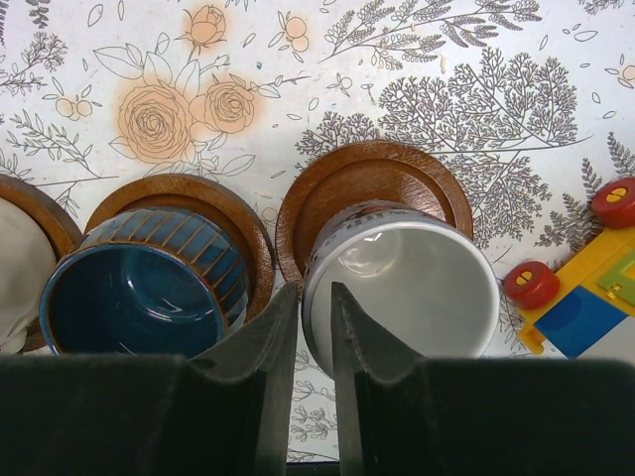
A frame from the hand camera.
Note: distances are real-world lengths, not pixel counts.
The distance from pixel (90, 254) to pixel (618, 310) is 23.7 cm.
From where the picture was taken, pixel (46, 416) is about 3.1 cm away.
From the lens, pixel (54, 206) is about 21.7 cm away.
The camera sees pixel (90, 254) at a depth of 16.8 cm.
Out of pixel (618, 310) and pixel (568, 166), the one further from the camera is pixel (568, 166).
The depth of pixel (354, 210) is 17.6 cm.
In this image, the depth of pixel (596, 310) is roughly 18.5 cm.
